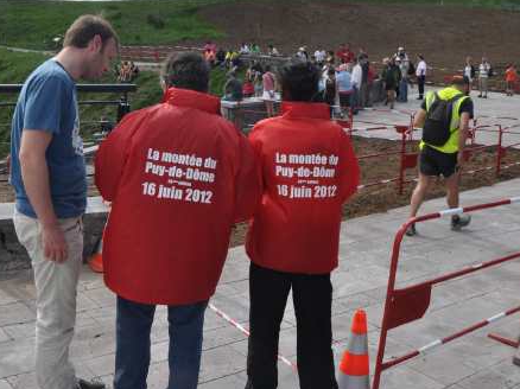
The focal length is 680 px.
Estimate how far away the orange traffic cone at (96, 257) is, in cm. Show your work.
Endpoints: (101, 237), (101, 273)
Physical size: about 31.1 cm
Size in the image = 273 - 237 = 36 px
Depth = focal length * physical size / size in the image = 680 * 31.1 / 36 = 587.4 cm
